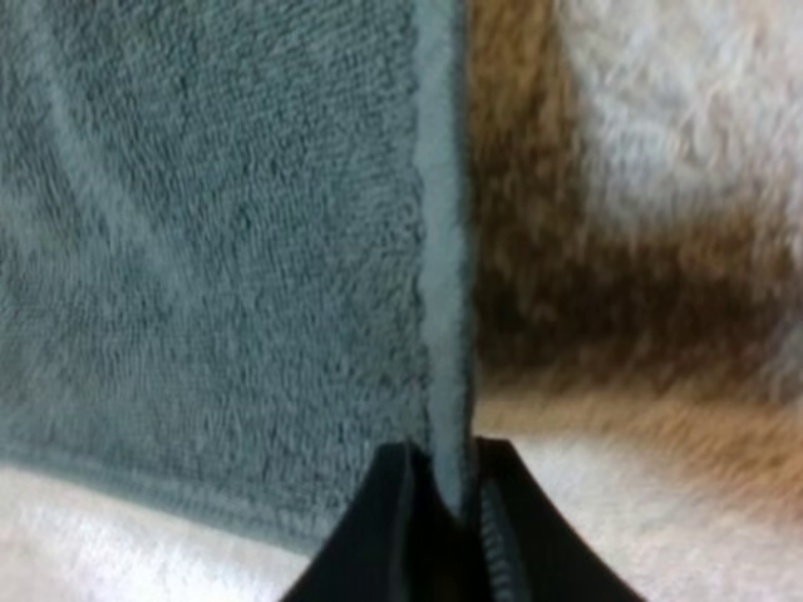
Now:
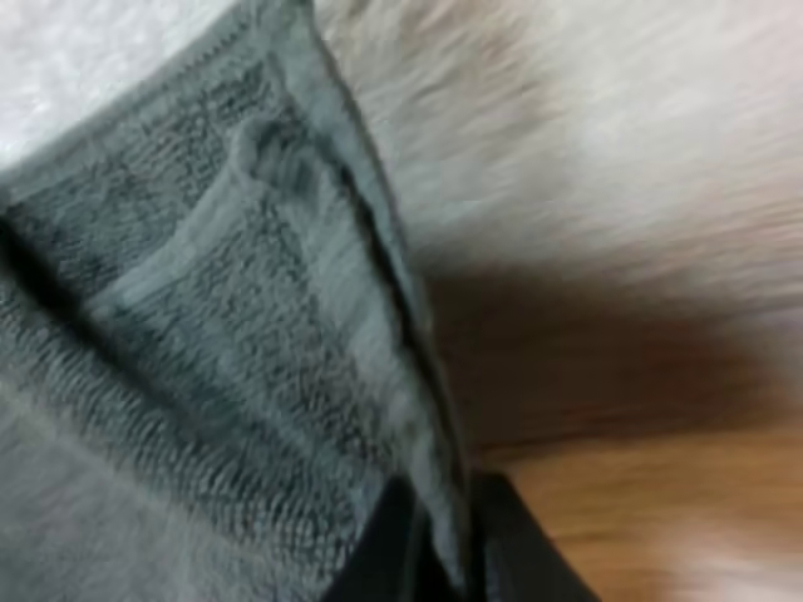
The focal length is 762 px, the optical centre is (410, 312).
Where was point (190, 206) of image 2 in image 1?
out of view
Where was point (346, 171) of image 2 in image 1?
out of view
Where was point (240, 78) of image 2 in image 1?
out of view
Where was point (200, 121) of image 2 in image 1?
out of view
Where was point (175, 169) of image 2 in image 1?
out of view
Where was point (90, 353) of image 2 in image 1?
out of view
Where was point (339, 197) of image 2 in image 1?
out of view
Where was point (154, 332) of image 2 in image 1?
out of view
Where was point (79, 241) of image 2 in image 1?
out of view
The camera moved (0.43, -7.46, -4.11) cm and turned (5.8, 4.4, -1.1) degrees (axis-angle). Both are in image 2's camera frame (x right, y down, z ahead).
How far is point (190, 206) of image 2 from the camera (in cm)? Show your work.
Match in image 1: out of view, so can't triangulate
Estimated depth ~ 15.9 cm
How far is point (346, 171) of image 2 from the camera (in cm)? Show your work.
Match in image 1: out of view, so can't triangulate
Estimated depth ~ 13.8 cm
